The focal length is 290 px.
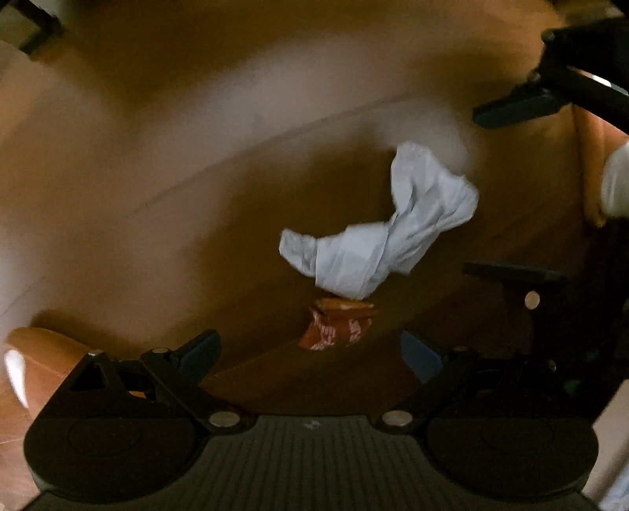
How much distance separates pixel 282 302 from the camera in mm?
204

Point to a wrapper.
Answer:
[338,326]

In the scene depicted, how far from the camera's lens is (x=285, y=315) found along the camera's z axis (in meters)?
0.207

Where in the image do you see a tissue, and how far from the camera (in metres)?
(377, 240), 0.173 metres

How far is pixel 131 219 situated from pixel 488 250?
0.949 feet

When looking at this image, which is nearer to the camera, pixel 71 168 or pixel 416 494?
pixel 416 494

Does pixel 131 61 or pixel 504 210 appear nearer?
pixel 131 61

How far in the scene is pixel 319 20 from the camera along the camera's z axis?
164 millimetres

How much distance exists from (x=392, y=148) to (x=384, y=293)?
108 mm

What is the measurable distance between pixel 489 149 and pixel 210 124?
0.749 feet

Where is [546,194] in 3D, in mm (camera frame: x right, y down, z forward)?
(256, -74, 236)

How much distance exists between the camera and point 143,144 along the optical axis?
0.163m

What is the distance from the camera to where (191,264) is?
0.612 feet

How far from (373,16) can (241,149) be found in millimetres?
156

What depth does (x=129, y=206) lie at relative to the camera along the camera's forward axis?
0.558ft

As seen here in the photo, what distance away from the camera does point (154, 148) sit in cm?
16.6

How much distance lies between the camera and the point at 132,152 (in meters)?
0.163

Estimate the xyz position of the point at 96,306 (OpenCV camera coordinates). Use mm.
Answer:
(-162, 33, 178)

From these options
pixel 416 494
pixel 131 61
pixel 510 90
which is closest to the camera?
pixel 416 494
